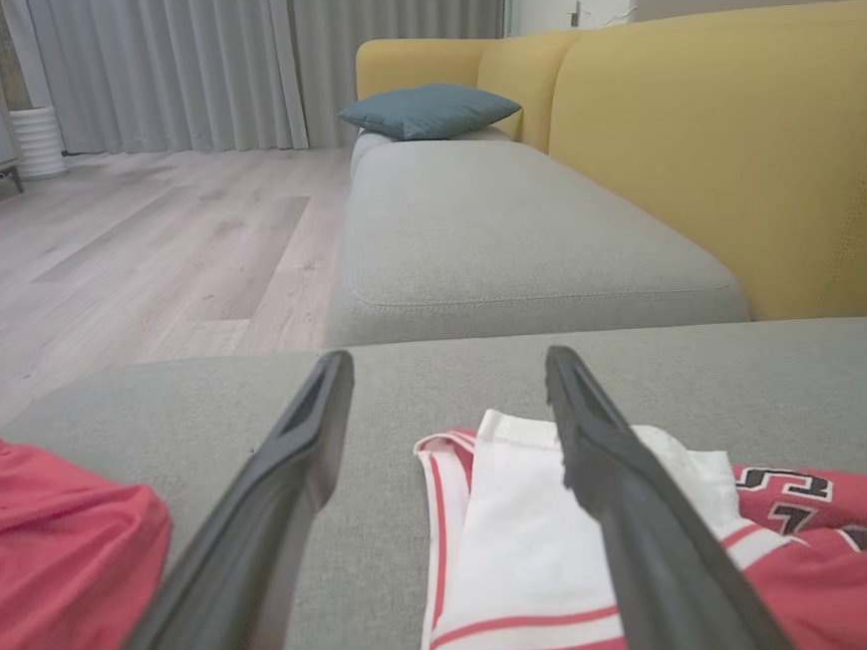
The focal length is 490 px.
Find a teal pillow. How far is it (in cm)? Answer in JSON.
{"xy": [435, 110], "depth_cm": 159.5}
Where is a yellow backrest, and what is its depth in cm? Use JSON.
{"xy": [836, 135], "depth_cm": 55.8}
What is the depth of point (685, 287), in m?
0.633
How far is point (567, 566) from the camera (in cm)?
21.4
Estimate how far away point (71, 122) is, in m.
3.273
